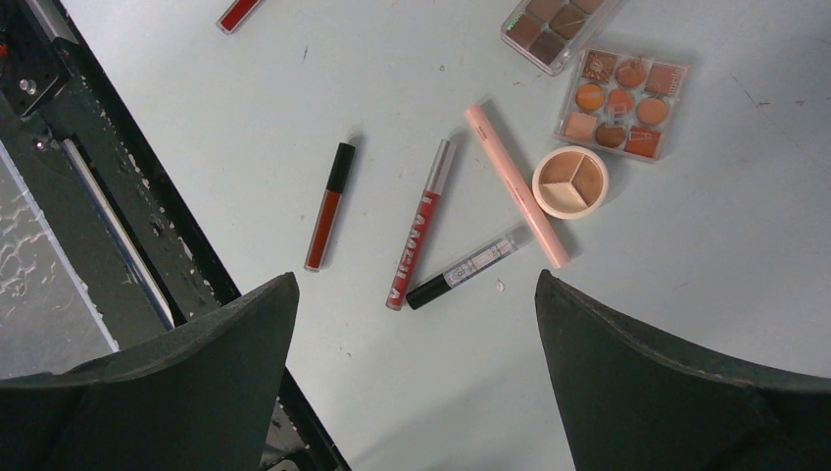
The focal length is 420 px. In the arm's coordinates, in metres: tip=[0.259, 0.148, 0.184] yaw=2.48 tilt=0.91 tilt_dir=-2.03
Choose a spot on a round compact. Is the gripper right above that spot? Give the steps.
Round compact: pixel (569, 185)
Spot straight below the gripper: (469, 257)
Error right in the image ~ 0.069 m
Error up in the image ~ 0.050 m
Image right, in the arm's axes = (cos(yaw), sin(yaw)) = (cos(2.48), sin(2.48)) = (-0.789, 0.614)
Image up, in the arm's axes = (-sin(yaw), cos(yaw)) = (-0.614, -0.789)
Move = error right * image right + error up * image up = 0.069 * (-0.789, 0.614) + 0.050 * (-0.614, -0.789) = (-0.085, 0.003) m
Target = tip + move = (0.259, 0.148) + (-0.085, 0.003) = (0.174, 0.151) m
Length of the move = sqrt((-0.085)**2 + 0.003**2) = 0.085 m
Lined up (within 0.02 m)? 0.085 >= 0.02, so no
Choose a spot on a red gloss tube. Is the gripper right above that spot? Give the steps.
Red gloss tube: pixel (431, 195)
Spot straight below the gripper: (469, 257)
Error right in the image ~ -0.027 m
Error up in the image ~ 0.045 m
Image right, in the arm's axes = (cos(yaw), sin(yaw)) = (cos(2.48), sin(2.48)) = (-0.789, 0.614)
Image up, in the arm's axes = (-sin(yaw), cos(yaw)) = (-0.614, -0.789)
Move = error right * image right + error up * image up = -0.027 * (-0.789, 0.614) + 0.045 * (-0.614, -0.789) = (-0.006, -0.052) m
Target = tip + move = (0.259, 0.148) + (-0.006, -0.052) = (0.253, 0.096) m
Length of the move = sqrt((-0.006)**2 + (-0.052)**2) = 0.052 m
Lined up (within 0.02 m)? 0.052 >= 0.02, so no
